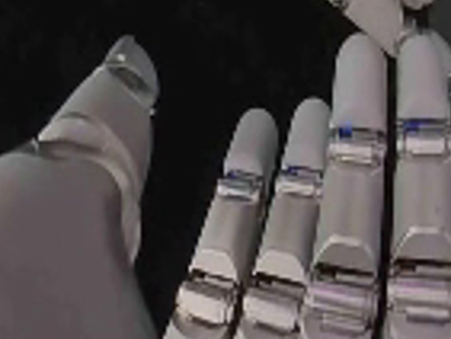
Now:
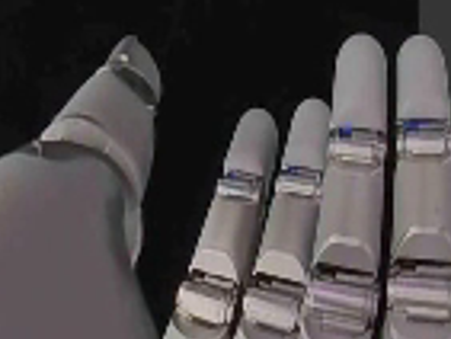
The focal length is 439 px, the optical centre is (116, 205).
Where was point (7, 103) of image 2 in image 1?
[25, 64]
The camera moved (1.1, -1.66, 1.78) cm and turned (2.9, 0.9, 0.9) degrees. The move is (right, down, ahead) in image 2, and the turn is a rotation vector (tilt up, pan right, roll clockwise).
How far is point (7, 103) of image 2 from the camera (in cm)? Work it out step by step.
Match in image 1: (25, 64)
Lens distortion: too large to triangulate
Depth by eye ~ 67.2 cm
